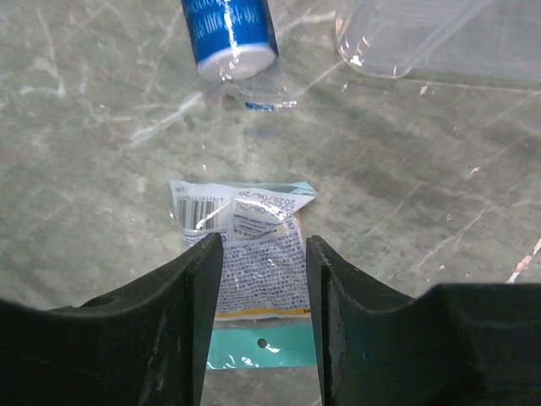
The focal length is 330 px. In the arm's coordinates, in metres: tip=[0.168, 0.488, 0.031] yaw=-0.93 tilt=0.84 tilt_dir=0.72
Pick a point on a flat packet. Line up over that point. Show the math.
Flat packet: at (254, 220)
Going straight down, the gripper lands at: (273, 232)
Error right in the picture ≈ -0.011 m
Error up in the picture ≈ 0.006 m
Picture right, in the arm's axes = (cos(yaw), sin(yaw)) = (cos(-0.93), sin(-0.93)) = (0.598, -0.802)
Picture up, in the arm's axes = (-sin(yaw), cos(yaw)) = (0.802, 0.598)
Move = error right × picture right + error up × picture up = -0.011 × (0.598, -0.802) + 0.006 × (0.802, 0.598) = (-0.002, 0.012) m
Target = tip + move = (0.168, 0.488) + (-0.002, 0.012) = (0.166, 0.500) m
Length of the move = √((-0.002)² + 0.012²) = 0.012 m
Lined up to begin with (within 0.02 m)? 0.012 < 0.02, so yes
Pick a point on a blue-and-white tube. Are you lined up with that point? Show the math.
Blue-and-white tube: at (230, 30)
Going straight down, the gripper lands at: (273, 232)
Error right in the picture ≈ -0.015 m
Error up in the picture ≈ 0.086 m
Picture right, in the arm's axes = (cos(yaw), sin(yaw)) = (cos(-0.93), sin(-0.93)) = (0.598, -0.802)
Picture up, in the arm's axes = (-sin(yaw), cos(yaw)) = (0.802, 0.598)
Move = error right × picture right + error up × picture up = -0.015 × (0.598, -0.802) + 0.086 × (0.802, 0.598) = (0.060, 0.063) m
Target = tip + move = (0.168, 0.488) + (0.060, 0.063) = (0.228, 0.551) m
Length of the move = √(0.060² + 0.063²) = 0.087 m
Lined up (within 0.02 m)? 0.087 ≥ 0.02, so no
